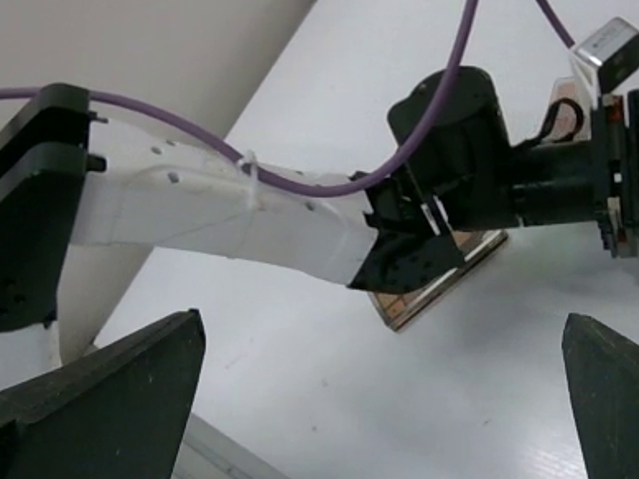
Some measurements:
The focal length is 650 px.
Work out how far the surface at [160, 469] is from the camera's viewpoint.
About 130 mm from the camera.
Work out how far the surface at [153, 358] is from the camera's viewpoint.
127 mm, roughly.
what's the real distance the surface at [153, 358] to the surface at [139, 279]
Best guess: 764 mm.
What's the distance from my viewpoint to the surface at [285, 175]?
Estimated at 418 mm.
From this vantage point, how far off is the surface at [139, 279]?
I'd estimate 864 mm.
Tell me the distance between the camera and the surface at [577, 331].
Around 131 mm.
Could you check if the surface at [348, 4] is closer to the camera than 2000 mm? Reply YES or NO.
YES.
